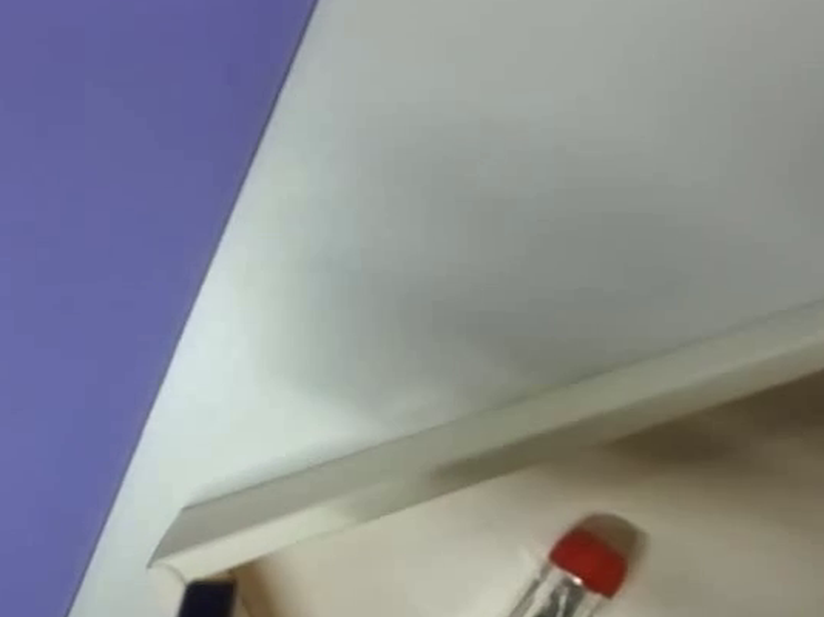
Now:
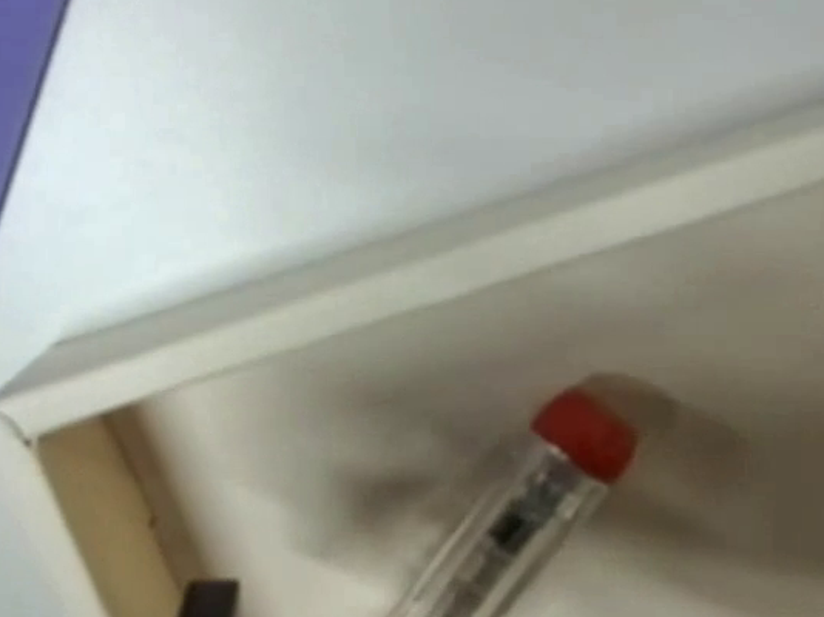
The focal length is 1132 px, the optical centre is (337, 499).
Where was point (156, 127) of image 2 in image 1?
[273, 349]
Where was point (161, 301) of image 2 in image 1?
[271, 472]
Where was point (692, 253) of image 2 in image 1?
[664, 429]
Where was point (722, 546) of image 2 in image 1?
out of view
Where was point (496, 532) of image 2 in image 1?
out of view
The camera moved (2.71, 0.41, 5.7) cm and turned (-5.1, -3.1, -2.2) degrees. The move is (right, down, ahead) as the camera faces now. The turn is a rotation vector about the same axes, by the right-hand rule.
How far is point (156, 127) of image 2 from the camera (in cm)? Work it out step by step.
Match in image 1: (273, 349)
Lens distortion: small
Without the rotation = (273, 349) rotated by (5.1, 3.1, 2.2) degrees = (342, 244)
Shift in x = 342 − 156 = 186 px
Pixels from centre = 342 − 337 = 5 px
Depth = (focal length × move right − pixels from centre × move ahead) ÷ shift = (1132 × 2.71 − 5 × 5.7) ÷ 186 = (3067.72 − 28.5) ÷ 186 = 3039.22 ÷ 186 = 16.3 cm
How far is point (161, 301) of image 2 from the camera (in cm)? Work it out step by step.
Match in image 1: (271, 472)
Lens distortion: small
Without the rotation = (271, 472) rotated by (5.1, 3.1, 2.2) degrees = (335, 369)
Shift in x = 335 − 161 = 174 px
Pixels from centre = 335 − 337 = -2 px
Depth = (focal length × move right − pixels from centre × move ahead) ÷ shift = (1132 × 2.71 − (-2) × 5.7) ÷ 174 = (3067.72 − (-11.4)) ÷ 174 = 3079.12 ÷ 174 = 17.7 cm
